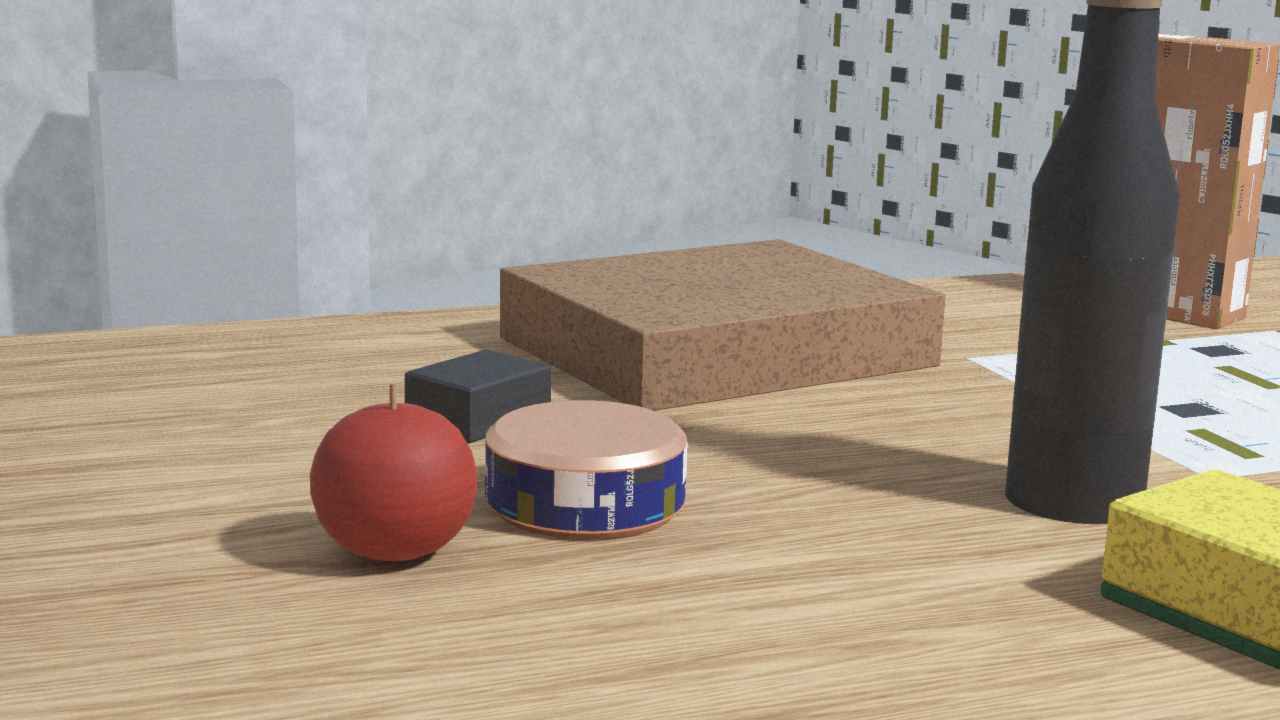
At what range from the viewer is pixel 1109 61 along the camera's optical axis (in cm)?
70.9

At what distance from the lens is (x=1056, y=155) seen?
28.56 inches

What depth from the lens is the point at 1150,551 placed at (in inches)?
25.55

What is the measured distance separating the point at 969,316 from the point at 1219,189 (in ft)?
0.54

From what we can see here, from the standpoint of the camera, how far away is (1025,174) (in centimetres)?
469.3

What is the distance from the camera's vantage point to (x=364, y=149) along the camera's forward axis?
345.2 cm

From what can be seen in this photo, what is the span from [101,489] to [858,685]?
0.35m

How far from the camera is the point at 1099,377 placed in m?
0.73

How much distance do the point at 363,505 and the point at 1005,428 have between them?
356 millimetres

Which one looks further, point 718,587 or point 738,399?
point 738,399

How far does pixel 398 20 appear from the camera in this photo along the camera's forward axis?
417.9cm

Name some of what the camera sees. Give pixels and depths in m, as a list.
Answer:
- box (718, 321): 0.892 m
- bottle (1096, 282): 0.718 m

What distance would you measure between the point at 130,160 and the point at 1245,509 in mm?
2771

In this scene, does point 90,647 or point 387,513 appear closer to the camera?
point 90,647

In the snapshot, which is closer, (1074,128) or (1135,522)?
(1135,522)

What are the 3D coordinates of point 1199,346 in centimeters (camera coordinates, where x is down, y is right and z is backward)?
(-0.8, 32.7, -103.0)

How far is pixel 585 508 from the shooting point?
0.71m

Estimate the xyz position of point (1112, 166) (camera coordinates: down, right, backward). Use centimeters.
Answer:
(-7.8, 19.0, -70.9)
